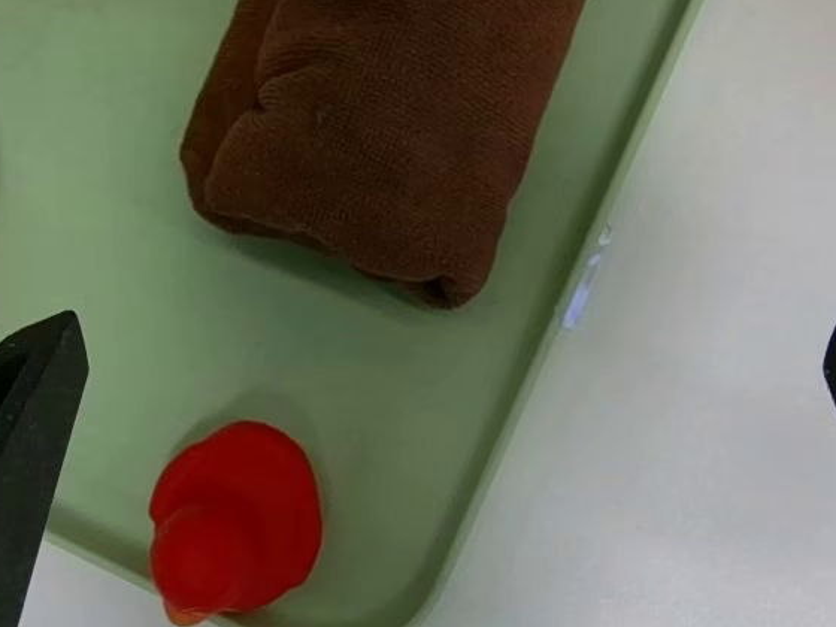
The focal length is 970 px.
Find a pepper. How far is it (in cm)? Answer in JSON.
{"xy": [236, 520], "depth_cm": 24.1}
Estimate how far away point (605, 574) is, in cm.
26.1
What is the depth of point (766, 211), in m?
0.260
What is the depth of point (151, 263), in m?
0.278
